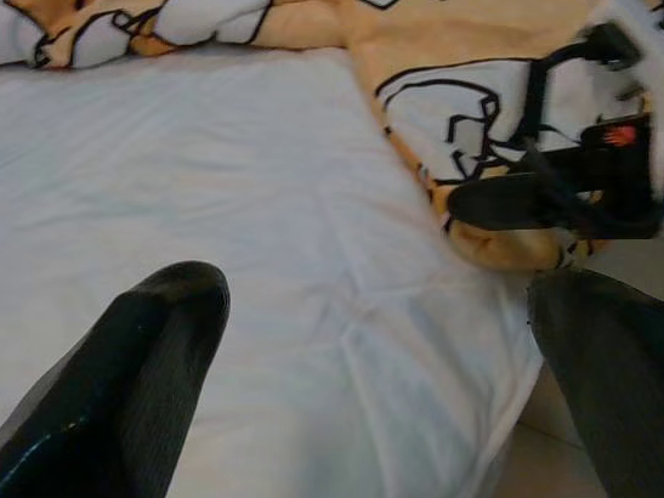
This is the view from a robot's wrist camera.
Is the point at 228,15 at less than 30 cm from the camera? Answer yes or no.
No
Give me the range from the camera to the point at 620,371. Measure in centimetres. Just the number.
7.3
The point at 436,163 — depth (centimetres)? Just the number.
32.7
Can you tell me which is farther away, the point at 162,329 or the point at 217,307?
point at 217,307
